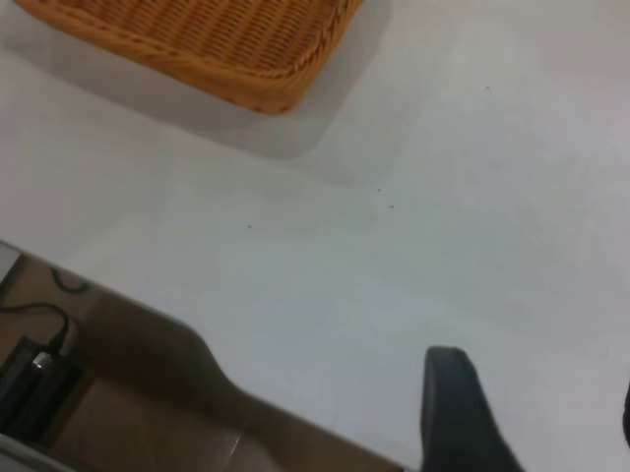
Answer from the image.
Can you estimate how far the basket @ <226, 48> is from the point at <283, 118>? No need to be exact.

8 cm.

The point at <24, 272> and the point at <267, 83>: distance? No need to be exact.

107 cm.

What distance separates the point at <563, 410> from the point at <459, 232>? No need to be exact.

14 cm.

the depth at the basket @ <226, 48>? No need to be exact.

50 cm.

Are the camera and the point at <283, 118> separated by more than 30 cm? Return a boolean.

True

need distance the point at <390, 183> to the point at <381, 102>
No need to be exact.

8 cm.

